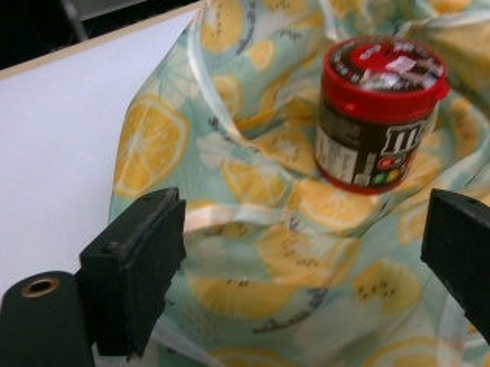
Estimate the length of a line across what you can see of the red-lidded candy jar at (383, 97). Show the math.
Physical size ≈ 9.0 cm
Endpoints: (374, 193), (389, 38)
Size in pixels = √((389 − 374)² + (193 − 38)²) = 156 px
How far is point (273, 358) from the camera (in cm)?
11.4
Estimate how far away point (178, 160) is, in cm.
14.4
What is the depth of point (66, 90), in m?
0.306
